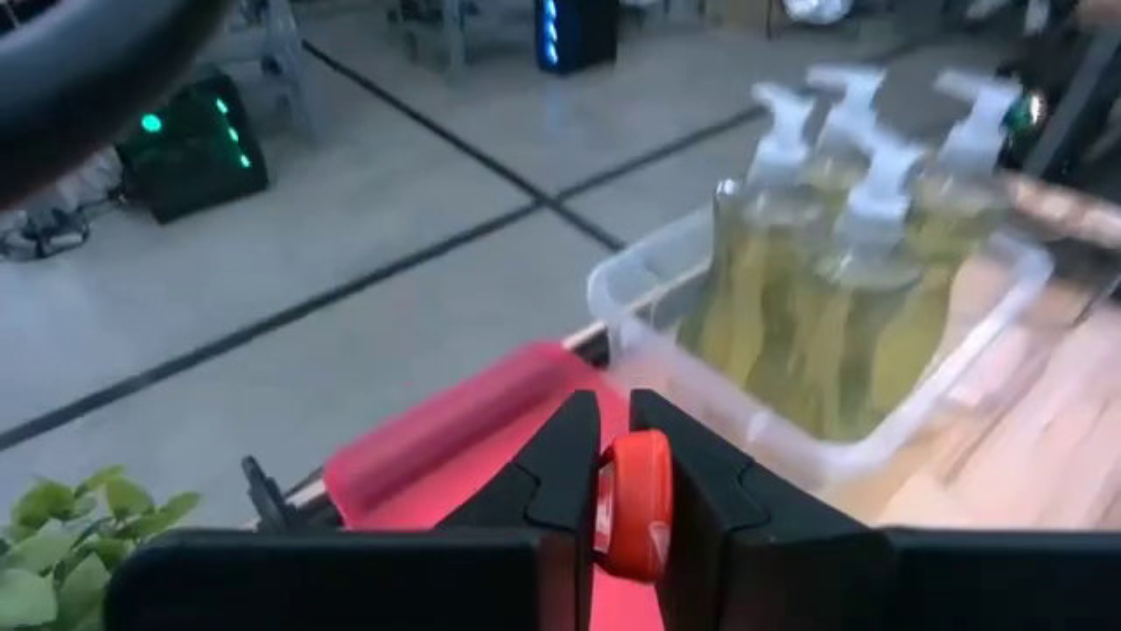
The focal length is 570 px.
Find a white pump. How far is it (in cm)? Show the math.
Position in the image: (974, 141)
Endpoints: (962, 170), (980, 76)
Span in the image = √((980 - 962)² + (170 - 76)²) = 96 px
True span ≈ 5.0 cm
Distance = focal length × true span / span in the image = 570 × 5.0 / 96 = 29.7 cm
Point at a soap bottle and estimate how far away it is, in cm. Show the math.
Position in the image: (964, 204)
Endpoints: (949, 263), (985, 77)
Span in the image = √((985 - 949)² + (263 - 77)²) = 189 px
True span ≈ 10.4 cm
Distance = focal length × true span / span in the image = 570 × 10.4 / 189 = 31.4 cm
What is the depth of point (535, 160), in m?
2.701
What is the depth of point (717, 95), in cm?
324.4
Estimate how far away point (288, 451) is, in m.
1.436
